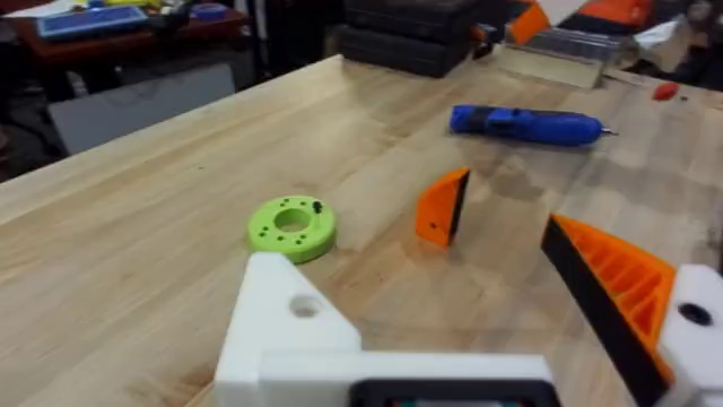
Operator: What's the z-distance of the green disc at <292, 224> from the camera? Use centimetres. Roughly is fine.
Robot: 44
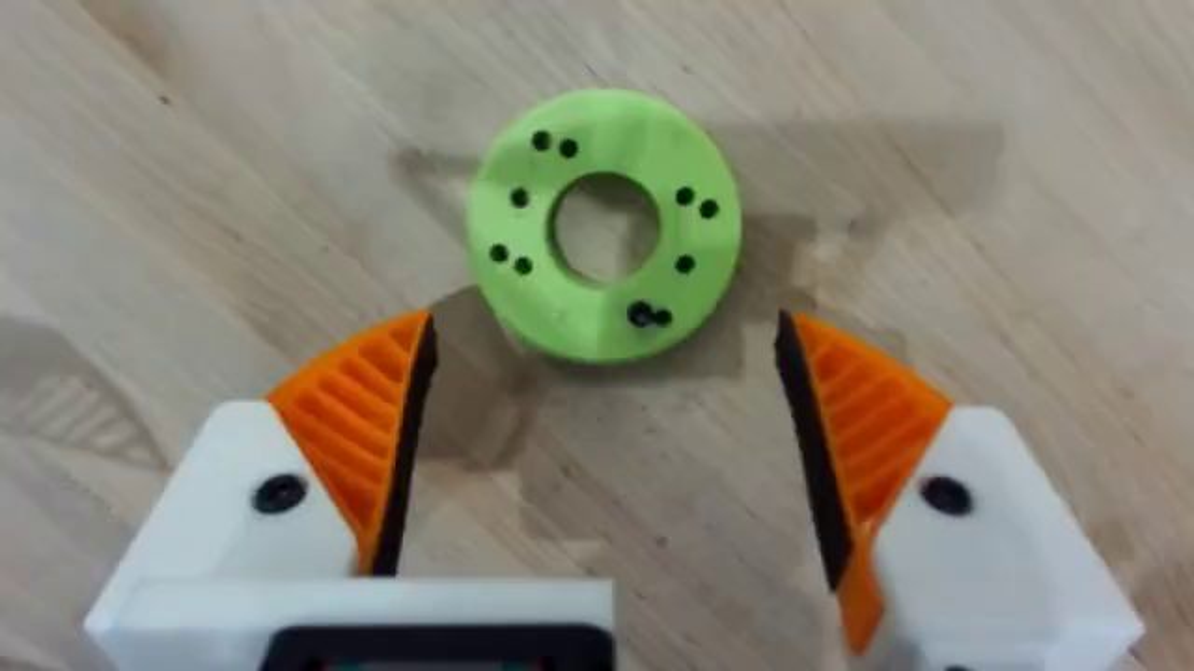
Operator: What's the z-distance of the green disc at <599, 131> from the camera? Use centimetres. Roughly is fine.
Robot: 22
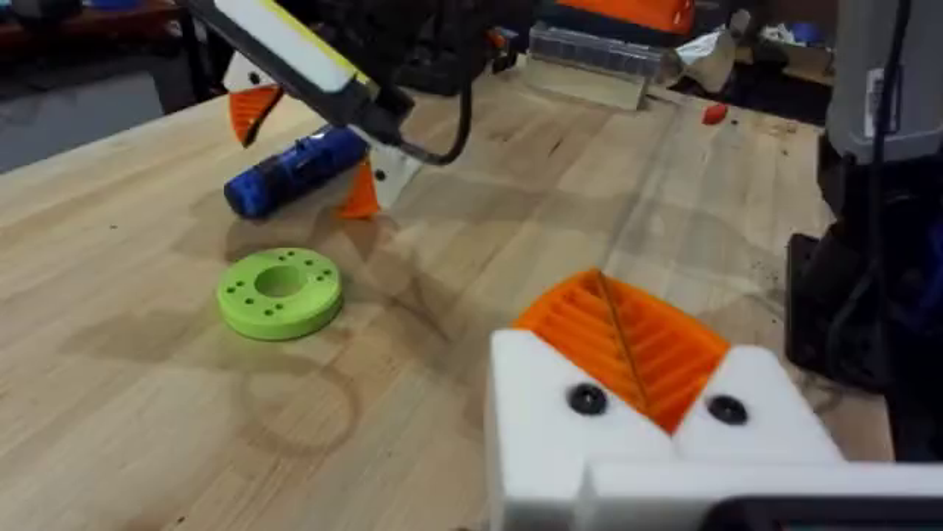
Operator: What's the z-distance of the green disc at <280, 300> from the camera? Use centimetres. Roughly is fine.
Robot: 39
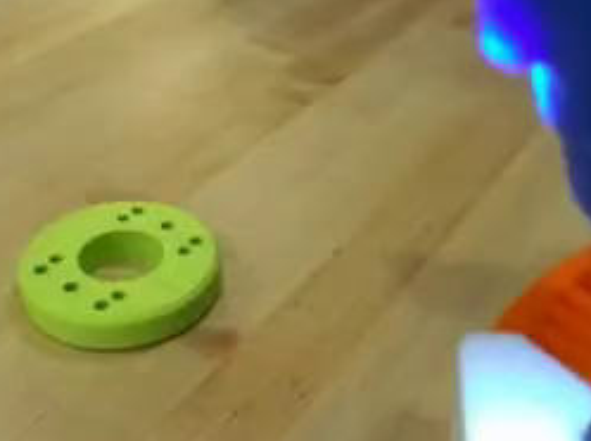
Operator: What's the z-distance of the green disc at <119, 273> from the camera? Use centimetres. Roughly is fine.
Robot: 41
